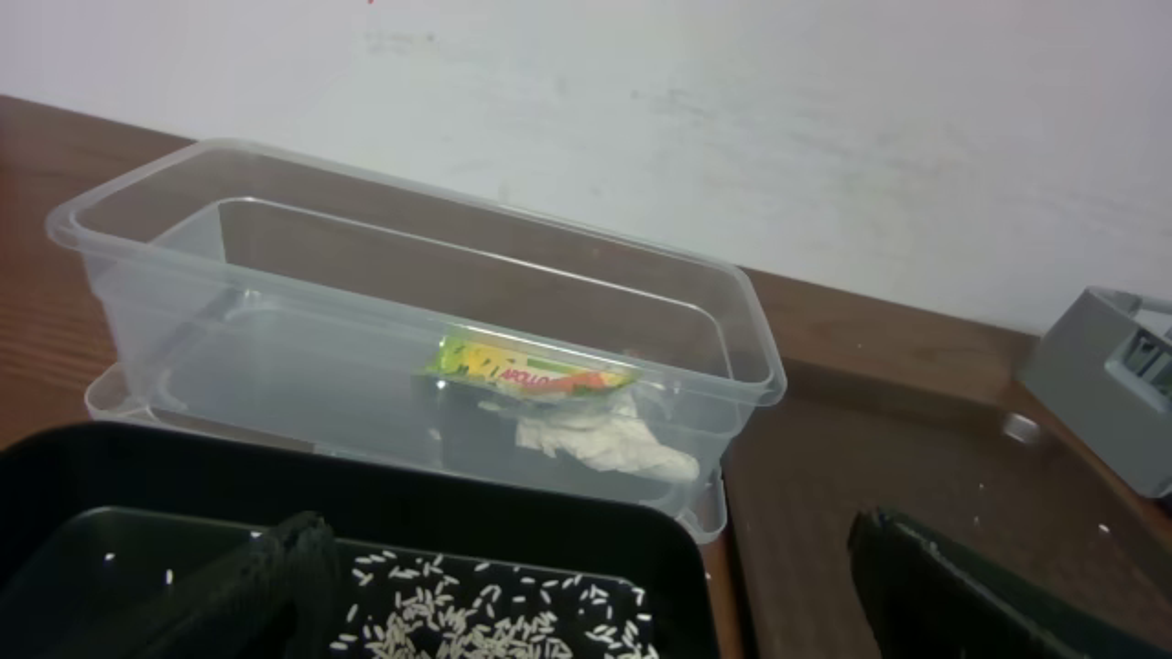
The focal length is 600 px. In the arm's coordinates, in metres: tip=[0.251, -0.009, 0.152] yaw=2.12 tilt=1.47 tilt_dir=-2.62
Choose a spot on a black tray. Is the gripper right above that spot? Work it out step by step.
Black tray: at (116, 487)
Spot straight below the gripper: below the image
Offset right in the image ≈ -0.159 m
Offset up in the image ≈ 0.106 m
Image right, in the arm's axes = (cos(yaw), sin(yaw)) = (cos(2.12), sin(2.12)) = (-0.522, 0.853)
Image up, in the arm's axes = (-sin(yaw), cos(yaw)) = (-0.853, -0.522)
Move = offset right × image right + offset up × image up = -0.159 × (-0.522, 0.853) + 0.106 × (-0.853, -0.522) = (-0.007, -0.191) m
Goal = tip + move = (0.251, -0.009) + (-0.007, -0.191) = (0.244, -0.200) m
Length of the move = √((-0.007)² + (-0.191)²) = 0.191 m
Lined up (within 0.02 m)? 0.191 ≥ 0.02, so no
